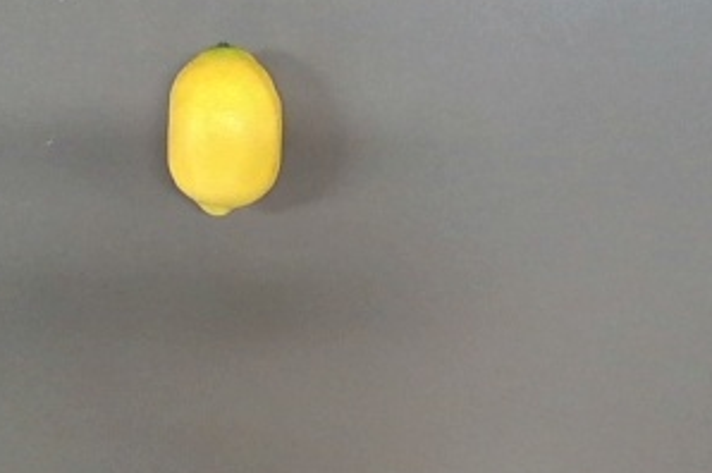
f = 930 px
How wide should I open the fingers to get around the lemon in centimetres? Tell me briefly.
About 5.9 cm across.
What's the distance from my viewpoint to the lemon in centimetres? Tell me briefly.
About 47.4 cm from the camera.
